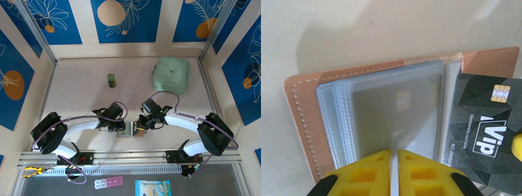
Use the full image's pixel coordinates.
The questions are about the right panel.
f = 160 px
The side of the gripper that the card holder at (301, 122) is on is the left.
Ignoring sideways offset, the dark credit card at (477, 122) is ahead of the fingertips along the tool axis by 2.0 centimetres.
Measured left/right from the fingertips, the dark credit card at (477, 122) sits 5.6 centimetres to the right.
